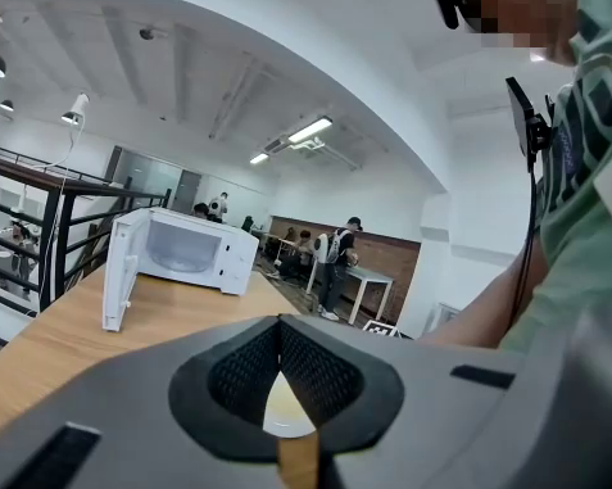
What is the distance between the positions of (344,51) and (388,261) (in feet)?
9.697

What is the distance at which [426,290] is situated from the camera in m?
2.512

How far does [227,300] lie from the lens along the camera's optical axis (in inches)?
27.09

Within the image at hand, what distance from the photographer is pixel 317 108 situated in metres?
3.043

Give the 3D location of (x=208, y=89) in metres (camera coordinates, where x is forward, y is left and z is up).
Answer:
(2.939, 1.944, 3.222)

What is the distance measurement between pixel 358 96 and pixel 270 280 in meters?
3.275

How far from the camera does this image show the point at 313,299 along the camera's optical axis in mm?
3398

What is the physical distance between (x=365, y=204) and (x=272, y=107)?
267.9 centimetres

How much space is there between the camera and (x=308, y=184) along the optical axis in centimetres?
509.4

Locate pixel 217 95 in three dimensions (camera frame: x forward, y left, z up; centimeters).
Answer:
(313.5, 181.0, 317.2)

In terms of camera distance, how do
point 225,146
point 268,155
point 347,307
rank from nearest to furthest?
point 347,307
point 268,155
point 225,146

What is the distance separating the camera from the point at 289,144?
358.5 centimetres

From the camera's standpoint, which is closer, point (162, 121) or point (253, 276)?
point (253, 276)

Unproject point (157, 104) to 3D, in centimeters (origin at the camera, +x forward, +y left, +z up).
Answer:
(351.8, 399.1, 379.0)

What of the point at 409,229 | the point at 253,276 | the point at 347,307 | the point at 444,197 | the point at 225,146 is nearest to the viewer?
the point at 253,276

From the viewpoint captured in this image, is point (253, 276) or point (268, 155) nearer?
point (253, 276)

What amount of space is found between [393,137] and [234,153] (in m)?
5.230

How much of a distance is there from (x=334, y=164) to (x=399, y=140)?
10.151ft

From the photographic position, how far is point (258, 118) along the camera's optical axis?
3.776 metres

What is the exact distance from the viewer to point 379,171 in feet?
11.511

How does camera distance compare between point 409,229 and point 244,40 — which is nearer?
point 244,40

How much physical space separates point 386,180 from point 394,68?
83.07 inches

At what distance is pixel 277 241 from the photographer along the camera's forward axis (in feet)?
17.883
